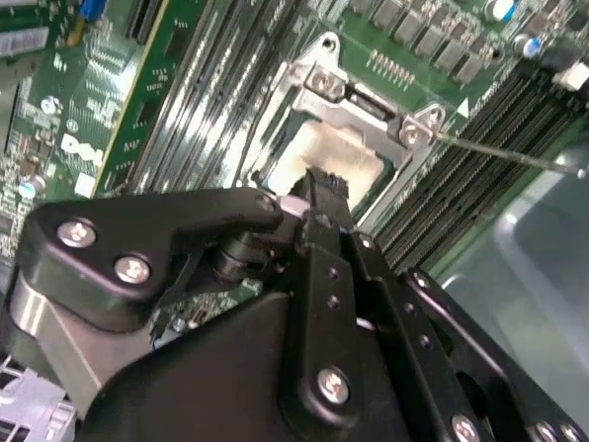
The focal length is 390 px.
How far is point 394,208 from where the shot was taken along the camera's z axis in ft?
0.647

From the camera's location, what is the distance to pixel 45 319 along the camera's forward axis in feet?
0.219

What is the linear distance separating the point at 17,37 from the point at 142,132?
0.181 feet

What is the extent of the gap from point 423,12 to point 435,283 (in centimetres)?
10.5

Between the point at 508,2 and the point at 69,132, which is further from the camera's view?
the point at 69,132

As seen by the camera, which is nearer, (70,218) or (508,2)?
(70,218)

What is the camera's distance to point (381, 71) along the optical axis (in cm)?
16.3

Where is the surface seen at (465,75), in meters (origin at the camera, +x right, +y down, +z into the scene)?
(0.070, -0.059, 0.158)

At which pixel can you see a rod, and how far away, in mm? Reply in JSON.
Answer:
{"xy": [503, 154], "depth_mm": 177}

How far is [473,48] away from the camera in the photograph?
0.518 ft

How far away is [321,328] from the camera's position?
7.3 centimetres

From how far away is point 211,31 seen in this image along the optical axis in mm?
154

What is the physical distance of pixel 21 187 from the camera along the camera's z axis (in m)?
0.184

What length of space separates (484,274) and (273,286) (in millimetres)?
132

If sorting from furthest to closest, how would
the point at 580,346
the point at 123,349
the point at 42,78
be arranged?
the point at 42,78, the point at 580,346, the point at 123,349

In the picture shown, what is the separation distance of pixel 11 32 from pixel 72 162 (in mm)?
81

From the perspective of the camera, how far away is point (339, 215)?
13.8 cm

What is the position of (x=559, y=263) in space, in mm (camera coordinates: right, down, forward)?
(111, 18, 163)
